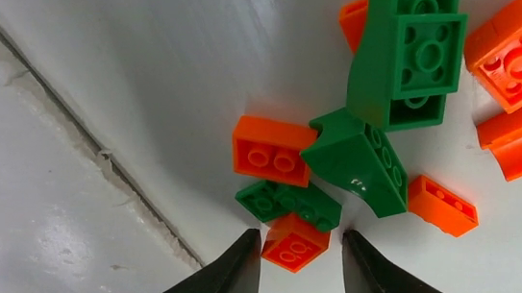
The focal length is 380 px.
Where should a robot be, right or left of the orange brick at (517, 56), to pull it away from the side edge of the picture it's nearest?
left
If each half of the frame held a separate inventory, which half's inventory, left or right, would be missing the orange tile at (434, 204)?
left
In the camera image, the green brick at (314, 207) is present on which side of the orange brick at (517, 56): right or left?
left
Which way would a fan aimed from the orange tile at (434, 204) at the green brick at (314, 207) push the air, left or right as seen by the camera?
left
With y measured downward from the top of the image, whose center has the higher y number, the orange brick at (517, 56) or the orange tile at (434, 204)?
the orange tile
